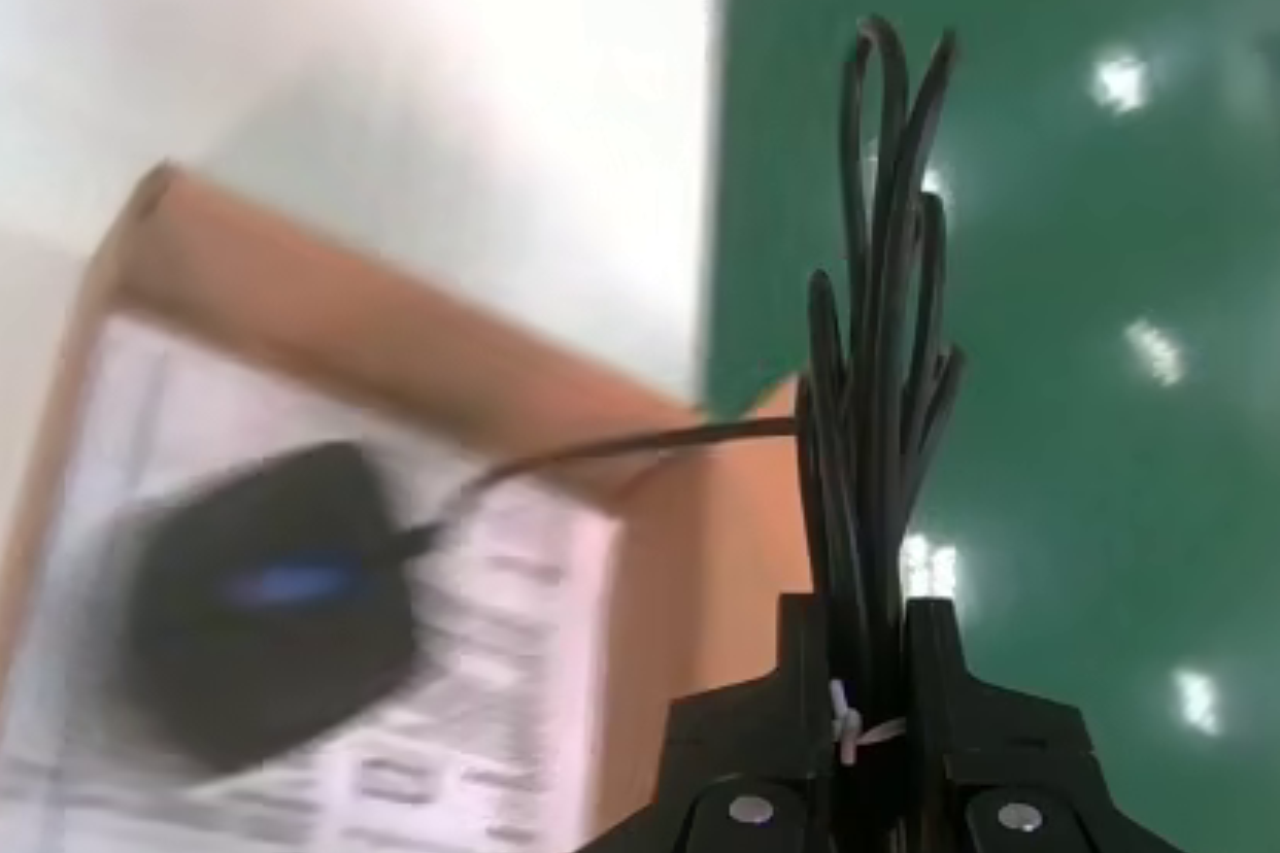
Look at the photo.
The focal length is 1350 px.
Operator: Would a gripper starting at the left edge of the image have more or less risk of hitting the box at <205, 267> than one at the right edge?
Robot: more
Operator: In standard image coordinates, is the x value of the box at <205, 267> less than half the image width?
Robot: yes
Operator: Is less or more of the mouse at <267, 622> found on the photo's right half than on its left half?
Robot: less
